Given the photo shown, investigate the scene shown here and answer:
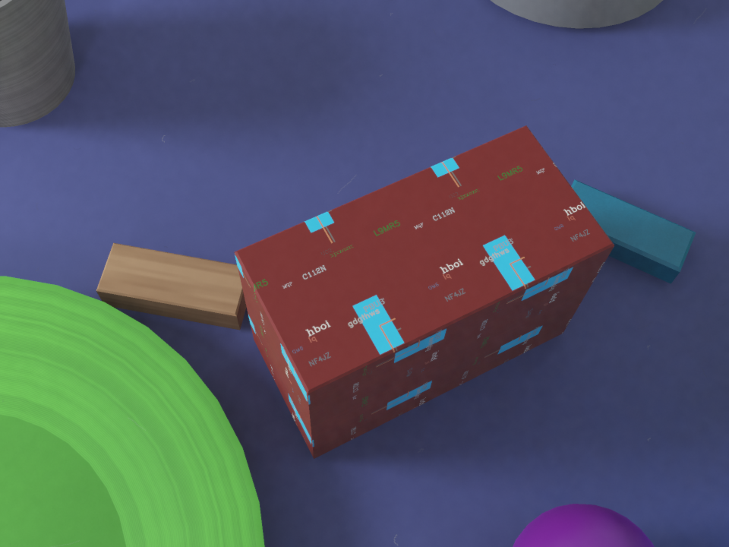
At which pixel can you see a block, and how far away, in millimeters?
(173, 286), 379 millimeters

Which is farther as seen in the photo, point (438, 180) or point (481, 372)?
point (481, 372)

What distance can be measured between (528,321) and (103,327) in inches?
6.88

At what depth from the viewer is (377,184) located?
1.394 feet

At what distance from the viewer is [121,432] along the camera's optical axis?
1.170ft

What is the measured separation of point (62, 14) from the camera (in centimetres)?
40.6

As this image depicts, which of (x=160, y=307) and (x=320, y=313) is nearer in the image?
(x=320, y=313)

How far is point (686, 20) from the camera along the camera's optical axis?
47.8cm

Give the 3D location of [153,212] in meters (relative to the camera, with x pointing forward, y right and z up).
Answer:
(0.415, -0.100, 0.029)

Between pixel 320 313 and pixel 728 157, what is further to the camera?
pixel 728 157

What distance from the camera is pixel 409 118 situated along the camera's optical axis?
17.45 inches

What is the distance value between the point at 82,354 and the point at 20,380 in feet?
0.09

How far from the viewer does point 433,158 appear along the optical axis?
433 mm

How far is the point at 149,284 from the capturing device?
379mm

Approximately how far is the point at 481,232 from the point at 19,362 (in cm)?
20.0

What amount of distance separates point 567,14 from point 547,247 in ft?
0.64

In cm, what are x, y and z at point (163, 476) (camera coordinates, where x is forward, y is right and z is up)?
(34.7, -8.0, -8.0)

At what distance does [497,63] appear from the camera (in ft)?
1.51
